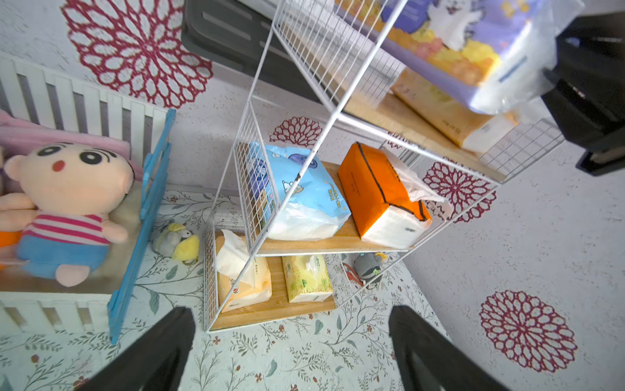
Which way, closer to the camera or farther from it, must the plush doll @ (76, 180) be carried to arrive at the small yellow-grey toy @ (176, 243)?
Farther
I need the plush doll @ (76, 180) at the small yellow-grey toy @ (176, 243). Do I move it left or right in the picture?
Right
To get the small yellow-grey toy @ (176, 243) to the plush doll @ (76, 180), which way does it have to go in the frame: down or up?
Up
